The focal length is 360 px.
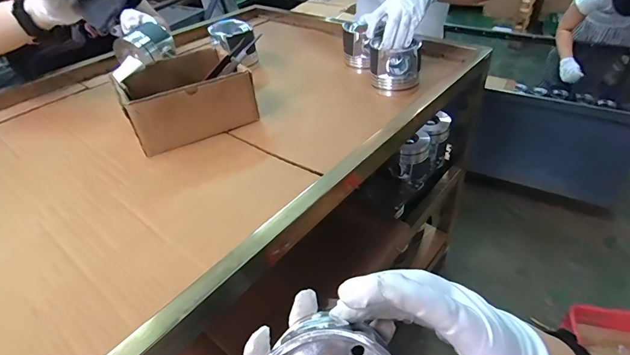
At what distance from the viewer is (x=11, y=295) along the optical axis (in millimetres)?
413

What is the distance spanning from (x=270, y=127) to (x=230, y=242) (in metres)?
0.249

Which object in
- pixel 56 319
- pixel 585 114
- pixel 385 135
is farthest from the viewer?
pixel 585 114

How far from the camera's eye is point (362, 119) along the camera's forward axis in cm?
62.1

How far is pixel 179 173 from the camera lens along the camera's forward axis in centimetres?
55.5

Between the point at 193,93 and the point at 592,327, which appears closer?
the point at 193,93

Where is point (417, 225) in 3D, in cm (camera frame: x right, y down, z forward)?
(28.9, 13.4, 99.8)

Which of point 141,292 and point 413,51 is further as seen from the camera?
point 413,51

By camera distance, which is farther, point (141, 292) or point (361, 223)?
point (361, 223)

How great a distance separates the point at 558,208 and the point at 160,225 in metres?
1.990

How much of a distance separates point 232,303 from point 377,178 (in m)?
0.398

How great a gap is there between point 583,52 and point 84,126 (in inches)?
97.27

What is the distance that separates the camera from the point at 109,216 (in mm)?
497

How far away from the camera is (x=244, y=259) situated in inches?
14.77

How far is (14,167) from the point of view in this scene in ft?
2.010

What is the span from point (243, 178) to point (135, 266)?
18.0 cm

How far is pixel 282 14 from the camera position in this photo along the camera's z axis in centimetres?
106.0

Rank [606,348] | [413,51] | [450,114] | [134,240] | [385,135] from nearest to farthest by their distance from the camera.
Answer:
[134,240]
[385,135]
[413,51]
[450,114]
[606,348]

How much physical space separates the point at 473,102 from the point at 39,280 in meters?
0.854

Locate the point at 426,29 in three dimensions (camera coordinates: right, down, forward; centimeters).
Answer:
(33.4, -44.1, 107.3)

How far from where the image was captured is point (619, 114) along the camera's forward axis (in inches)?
51.74

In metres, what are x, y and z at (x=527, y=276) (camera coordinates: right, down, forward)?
(0.972, 0.453, 1.590)

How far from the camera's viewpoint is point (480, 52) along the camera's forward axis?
2.459 feet
